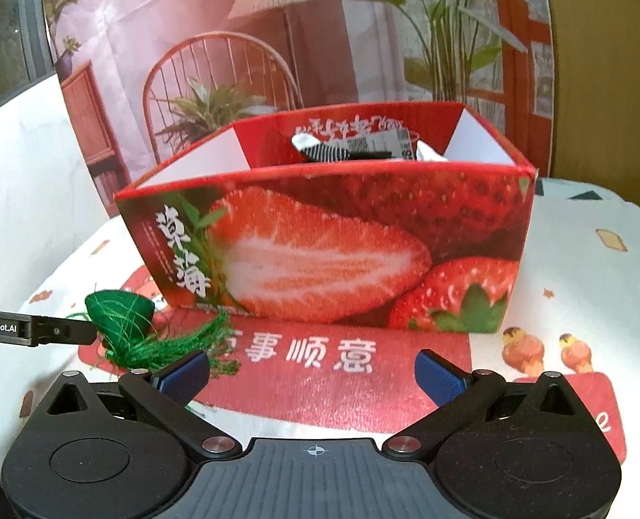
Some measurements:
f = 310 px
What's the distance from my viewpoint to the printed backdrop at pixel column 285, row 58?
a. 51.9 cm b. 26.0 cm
a

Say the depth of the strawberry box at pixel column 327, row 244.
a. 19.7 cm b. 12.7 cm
a

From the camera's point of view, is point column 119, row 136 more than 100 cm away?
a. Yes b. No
b

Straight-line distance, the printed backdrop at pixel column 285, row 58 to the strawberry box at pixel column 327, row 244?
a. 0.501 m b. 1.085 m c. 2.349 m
a

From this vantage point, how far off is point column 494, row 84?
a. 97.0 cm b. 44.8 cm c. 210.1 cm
b

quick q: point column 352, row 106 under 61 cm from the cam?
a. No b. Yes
b

